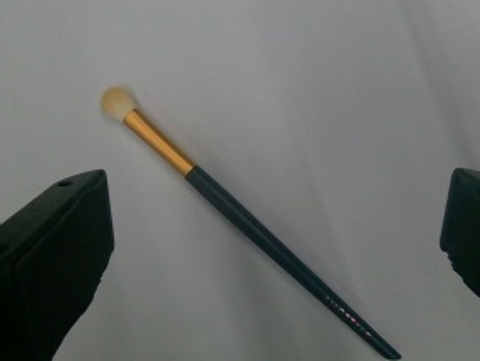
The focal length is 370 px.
The real width of the soft pale tuft is roughly 11 millimeters.
The camera is separated from the gold ferrule by 145 millimeters.
